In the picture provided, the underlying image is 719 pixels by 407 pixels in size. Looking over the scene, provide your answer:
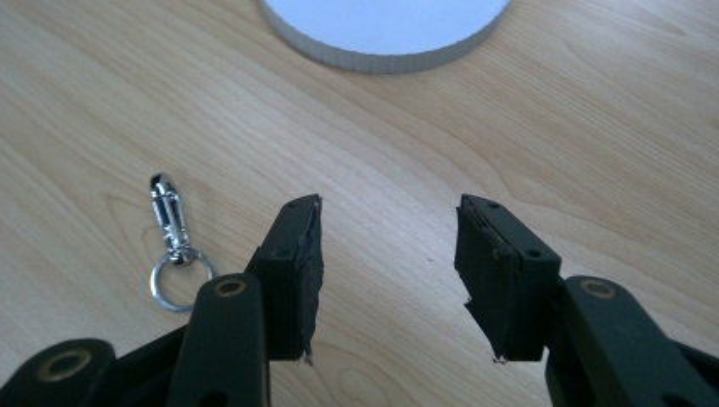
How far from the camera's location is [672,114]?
210mm

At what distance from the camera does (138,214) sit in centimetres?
18.8

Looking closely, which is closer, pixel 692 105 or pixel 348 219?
pixel 348 219

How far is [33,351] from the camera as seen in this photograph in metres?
0.166

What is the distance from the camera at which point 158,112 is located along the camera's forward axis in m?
0.208

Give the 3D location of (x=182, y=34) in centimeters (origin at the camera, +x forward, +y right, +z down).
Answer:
(22.6, -10.9, -10.4)

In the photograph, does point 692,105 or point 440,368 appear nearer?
point 440,368

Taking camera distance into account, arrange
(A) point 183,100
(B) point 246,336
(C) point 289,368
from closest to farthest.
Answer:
(B) point 246,336 → (C) point 289,368 → (A) point 183,100

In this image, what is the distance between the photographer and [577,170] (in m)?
0.198

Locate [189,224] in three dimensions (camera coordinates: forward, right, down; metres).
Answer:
(0.186, -0.086, 0.011)

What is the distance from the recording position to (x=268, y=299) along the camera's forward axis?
74mm

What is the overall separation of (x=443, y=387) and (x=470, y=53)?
0.608 ft

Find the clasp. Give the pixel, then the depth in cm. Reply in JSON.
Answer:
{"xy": [173, 246], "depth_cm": 17.1}

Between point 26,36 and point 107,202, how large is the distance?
13.1 centimetres

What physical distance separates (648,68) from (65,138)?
341 mm

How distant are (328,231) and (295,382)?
70mm

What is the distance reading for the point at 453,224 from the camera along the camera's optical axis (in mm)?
187

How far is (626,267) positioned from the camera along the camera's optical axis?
0.593 ft
